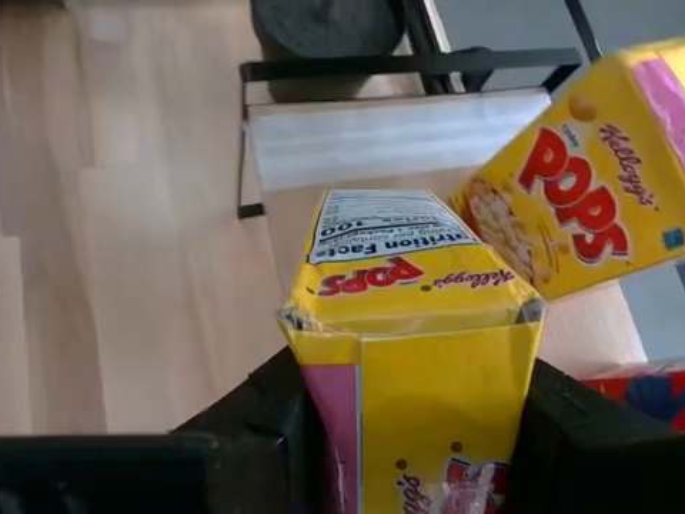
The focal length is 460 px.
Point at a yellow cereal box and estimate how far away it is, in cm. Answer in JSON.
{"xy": [635, 179], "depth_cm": 16.0}
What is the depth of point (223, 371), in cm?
34.6
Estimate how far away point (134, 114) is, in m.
0.386
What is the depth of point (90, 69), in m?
0.388
